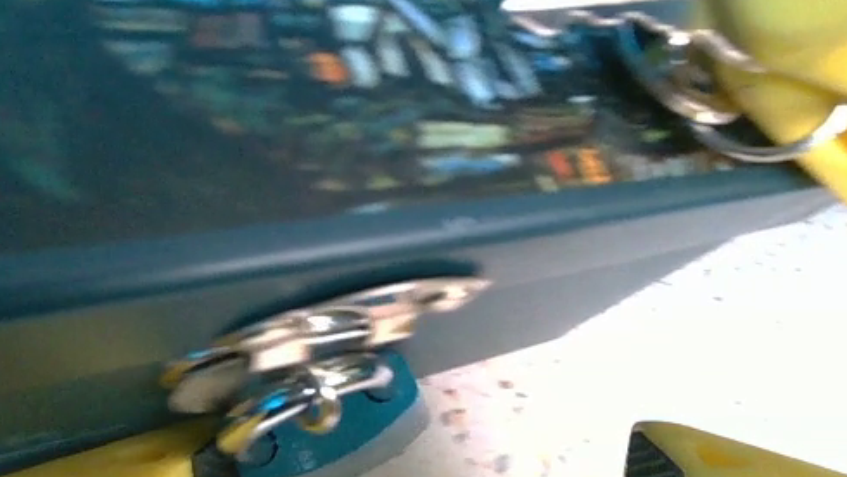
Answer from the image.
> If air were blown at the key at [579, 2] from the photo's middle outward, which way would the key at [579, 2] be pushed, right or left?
Right
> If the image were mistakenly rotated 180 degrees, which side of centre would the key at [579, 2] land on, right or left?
Left
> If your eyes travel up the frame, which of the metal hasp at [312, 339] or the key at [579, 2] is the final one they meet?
The key
